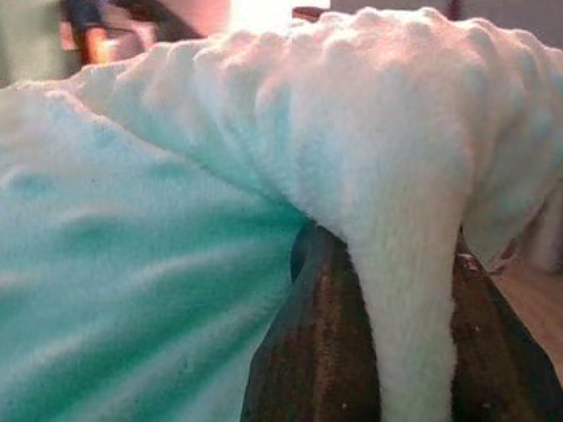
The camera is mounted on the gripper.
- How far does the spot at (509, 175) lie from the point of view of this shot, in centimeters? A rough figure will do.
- 12 cm.
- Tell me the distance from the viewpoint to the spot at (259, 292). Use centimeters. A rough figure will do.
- 10 cm.
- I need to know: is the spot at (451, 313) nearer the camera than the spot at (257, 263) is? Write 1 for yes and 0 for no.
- 1
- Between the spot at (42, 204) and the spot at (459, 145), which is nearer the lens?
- The spot at (459, 145).
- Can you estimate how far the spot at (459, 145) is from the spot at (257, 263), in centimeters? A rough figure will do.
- 4 cm.
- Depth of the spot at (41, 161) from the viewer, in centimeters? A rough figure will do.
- 12 cm.
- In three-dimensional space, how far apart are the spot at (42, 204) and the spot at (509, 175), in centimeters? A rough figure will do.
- 10 cm.
